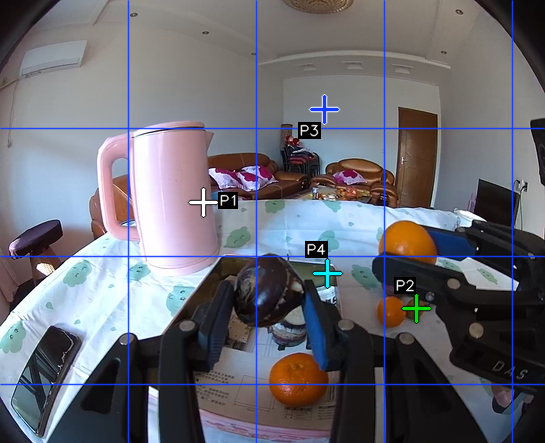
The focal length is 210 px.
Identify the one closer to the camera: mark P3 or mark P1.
mark P1

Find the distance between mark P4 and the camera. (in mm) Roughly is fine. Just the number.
250

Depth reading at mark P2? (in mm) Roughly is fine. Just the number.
197

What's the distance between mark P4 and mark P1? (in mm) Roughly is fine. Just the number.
208

